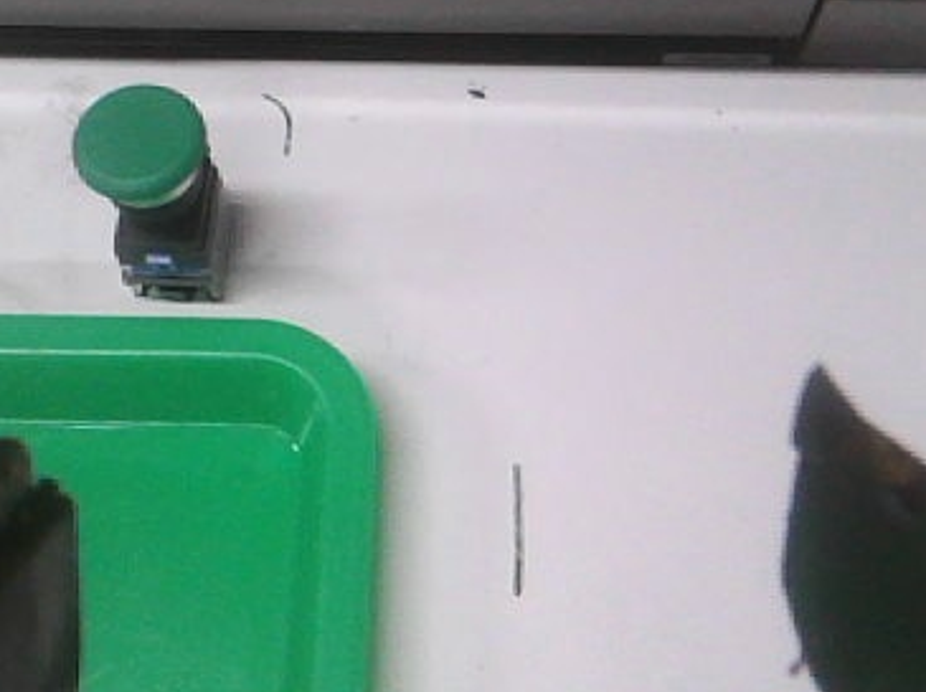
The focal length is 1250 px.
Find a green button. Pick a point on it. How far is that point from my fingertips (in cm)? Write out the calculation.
Where the fingertips would meet: pixel (427, 521), depth ≈ 11.7 cm
Green button: pixel (140, 138), depth ≈ 35.2 cm
Ahead = object depth − fingertip depth = 35.2 − 11.7 = 23.5 cm
Right of the fingertips ≈ -7.5 cm
Down from the fingertips ≈ -4.3 cm
Total distance = √(ahead² + right² + down²) = √(23.5² + (-7.5)² + (-4.3)²) = 25.0 cm
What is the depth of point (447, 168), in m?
0.433
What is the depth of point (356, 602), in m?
0.330
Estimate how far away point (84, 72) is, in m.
0.459
